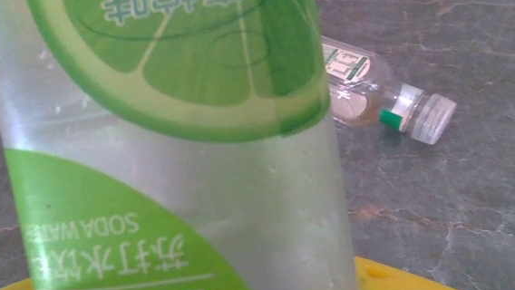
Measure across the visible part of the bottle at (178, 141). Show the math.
Actual size ≈ 4.9 cm
Edge pixels: (8, 167), (331, 118)
Size in pixels = √((331 − 8)² + (167 − 118)²) = 327 px
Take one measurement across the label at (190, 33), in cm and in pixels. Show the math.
Actual size ≈ 4.0 cm
Edge pixels: (41, 33), (318, 33)
Size in pixels = 318 − 41 = 277 px
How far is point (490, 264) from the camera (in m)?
0.255
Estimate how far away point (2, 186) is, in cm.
43.4
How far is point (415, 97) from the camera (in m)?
0.293
